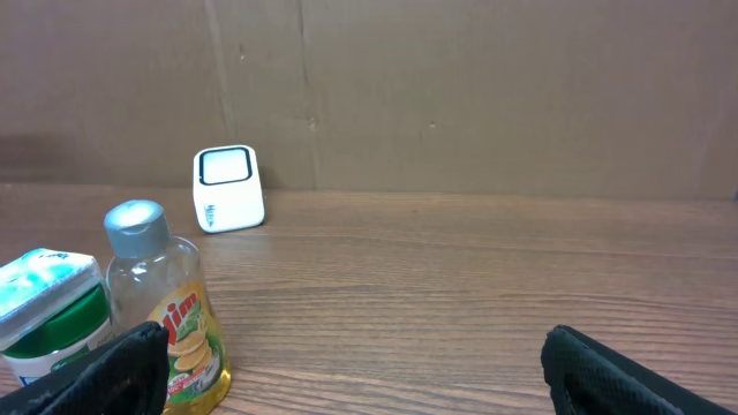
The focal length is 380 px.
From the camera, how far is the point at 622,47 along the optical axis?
0.50m

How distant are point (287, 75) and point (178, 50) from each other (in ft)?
0.59

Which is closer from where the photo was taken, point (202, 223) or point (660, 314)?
point (660, 314)

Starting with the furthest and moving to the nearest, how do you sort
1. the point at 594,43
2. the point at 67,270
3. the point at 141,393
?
the point at 594,43 → the point at 67,270 → the point at 141,393

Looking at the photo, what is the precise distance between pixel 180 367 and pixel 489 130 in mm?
505

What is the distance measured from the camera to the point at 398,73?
0.56m

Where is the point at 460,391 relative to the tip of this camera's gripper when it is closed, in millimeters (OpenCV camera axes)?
(74, 109, 194)

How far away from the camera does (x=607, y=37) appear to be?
1.640 ft

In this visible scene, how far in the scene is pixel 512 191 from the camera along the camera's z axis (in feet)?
2.01

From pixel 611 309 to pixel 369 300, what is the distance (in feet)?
0.79

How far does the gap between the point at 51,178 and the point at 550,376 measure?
92.4 centimetres

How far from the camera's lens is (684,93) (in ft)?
1.70

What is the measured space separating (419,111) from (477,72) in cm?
10.1

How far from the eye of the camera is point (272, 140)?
0.63 metres

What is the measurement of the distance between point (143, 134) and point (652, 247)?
799 mm

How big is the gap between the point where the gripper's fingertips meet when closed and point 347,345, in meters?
0.26

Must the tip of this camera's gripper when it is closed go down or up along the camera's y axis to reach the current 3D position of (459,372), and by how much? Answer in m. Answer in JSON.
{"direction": "down", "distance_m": 0.102}

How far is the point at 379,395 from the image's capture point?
28.8cm

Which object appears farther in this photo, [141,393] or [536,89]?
[536,89]

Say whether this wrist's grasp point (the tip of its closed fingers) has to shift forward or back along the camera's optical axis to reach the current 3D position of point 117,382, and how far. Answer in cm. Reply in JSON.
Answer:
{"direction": "back", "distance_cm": 2.2}

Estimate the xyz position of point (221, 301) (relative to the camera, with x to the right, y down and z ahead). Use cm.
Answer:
(-15.1, 10.0, 39.2)

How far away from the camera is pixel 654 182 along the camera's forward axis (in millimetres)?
575

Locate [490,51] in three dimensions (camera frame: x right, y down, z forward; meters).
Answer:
(0.177, -0.219, 0.527)

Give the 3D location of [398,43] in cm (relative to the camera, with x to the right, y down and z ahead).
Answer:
(4.7, -23.5, 53.9)

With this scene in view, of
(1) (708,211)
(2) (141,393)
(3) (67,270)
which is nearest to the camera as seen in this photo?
(2) (141,393)

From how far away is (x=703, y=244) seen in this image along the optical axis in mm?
466
